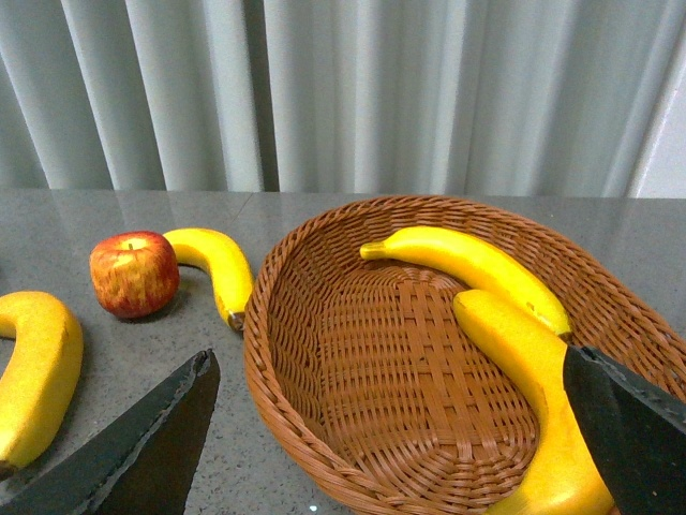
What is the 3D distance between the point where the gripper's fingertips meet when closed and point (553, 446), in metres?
0.153

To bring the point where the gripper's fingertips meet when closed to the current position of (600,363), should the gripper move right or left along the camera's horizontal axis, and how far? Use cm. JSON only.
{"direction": "right", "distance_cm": 4.6}

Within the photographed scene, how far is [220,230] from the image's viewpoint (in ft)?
1.723

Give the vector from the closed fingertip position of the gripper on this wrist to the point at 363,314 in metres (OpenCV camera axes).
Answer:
(0.008, 0.020, 0.250)

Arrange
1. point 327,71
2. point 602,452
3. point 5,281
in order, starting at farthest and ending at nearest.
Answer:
point 327,71
point 5,281
point 602,452

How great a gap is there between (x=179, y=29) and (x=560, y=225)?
21.87 inches

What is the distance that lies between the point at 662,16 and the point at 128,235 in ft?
2.115

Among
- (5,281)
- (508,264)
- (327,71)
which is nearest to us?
(508,264)

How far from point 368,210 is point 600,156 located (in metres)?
0.412

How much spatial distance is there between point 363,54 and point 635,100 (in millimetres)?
366

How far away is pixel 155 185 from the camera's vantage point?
675mm

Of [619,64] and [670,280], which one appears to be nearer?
[670,280]

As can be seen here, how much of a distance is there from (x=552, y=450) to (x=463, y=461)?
0.176 ft

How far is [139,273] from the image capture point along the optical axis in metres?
0.340

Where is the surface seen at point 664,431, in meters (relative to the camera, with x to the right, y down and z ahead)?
(0.055, 0.029, 0.072)

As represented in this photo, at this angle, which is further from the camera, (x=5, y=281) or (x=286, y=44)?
(x=286, y=44)

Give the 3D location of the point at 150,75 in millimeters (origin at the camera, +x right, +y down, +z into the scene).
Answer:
(-257, -248, 561)

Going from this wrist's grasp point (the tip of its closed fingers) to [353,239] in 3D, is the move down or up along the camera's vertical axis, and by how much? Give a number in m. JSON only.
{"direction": "up", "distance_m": 0.044}

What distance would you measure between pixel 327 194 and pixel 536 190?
0.314 metres

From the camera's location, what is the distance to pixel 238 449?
0.258m

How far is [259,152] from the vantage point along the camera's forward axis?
625 mm

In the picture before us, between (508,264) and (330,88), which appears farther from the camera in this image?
(330,88)

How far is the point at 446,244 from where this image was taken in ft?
1.267

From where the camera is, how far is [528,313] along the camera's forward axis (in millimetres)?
303

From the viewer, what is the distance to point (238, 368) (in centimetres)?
31.6

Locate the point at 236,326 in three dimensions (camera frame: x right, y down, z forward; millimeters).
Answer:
(-85, 50, 335)

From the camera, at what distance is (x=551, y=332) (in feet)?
0.916
